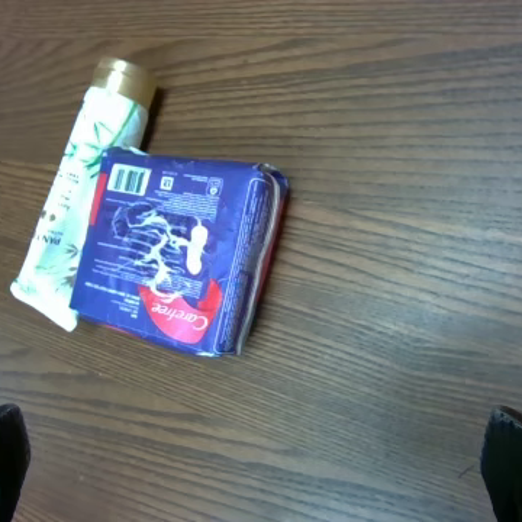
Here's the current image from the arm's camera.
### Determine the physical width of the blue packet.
12.5 centimeters

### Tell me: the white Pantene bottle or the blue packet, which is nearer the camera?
The blue packet

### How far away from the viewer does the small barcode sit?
31.4 centimeters

